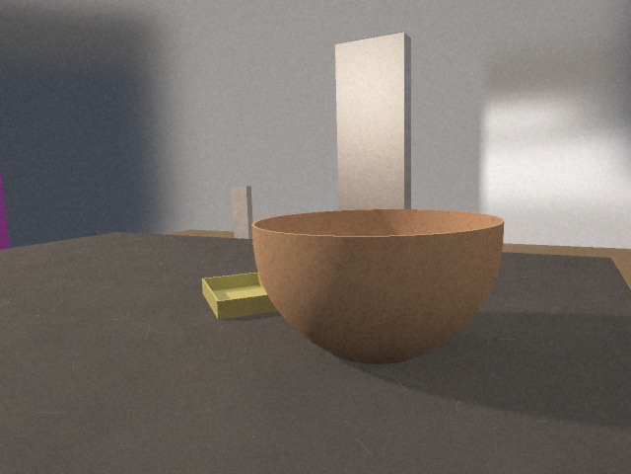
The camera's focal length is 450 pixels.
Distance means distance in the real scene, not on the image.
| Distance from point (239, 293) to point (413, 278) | 23.9 centimeters |
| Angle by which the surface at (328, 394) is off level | 0 degrees |
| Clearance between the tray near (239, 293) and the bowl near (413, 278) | 3.9 centimeters |
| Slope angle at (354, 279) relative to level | 84 degrees |
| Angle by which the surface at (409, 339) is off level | 53 degrees |
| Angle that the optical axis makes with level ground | 8 degrees |
